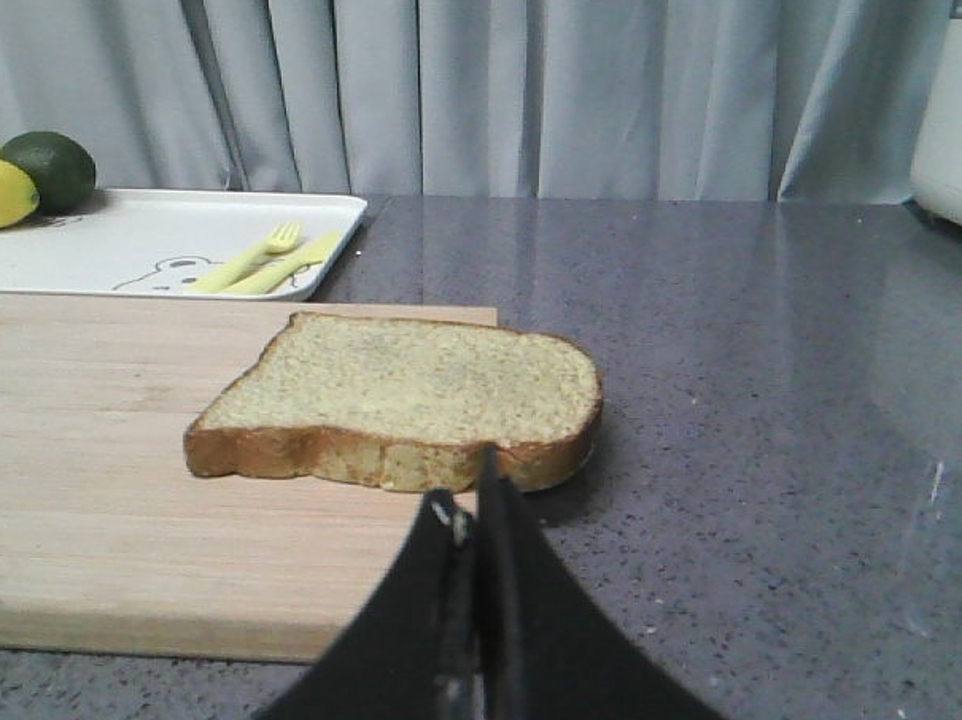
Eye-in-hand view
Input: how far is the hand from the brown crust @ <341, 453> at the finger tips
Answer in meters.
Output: 0.160 m.
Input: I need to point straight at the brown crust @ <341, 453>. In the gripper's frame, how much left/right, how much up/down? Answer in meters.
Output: 0.044 m left and 0.064 m down.
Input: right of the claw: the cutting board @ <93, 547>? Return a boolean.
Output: False
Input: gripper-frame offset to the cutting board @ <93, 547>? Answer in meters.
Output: 0.114 m left, 0.074 m down and 0.102 m forward.
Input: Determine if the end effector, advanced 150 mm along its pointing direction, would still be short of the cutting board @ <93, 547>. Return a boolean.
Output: False
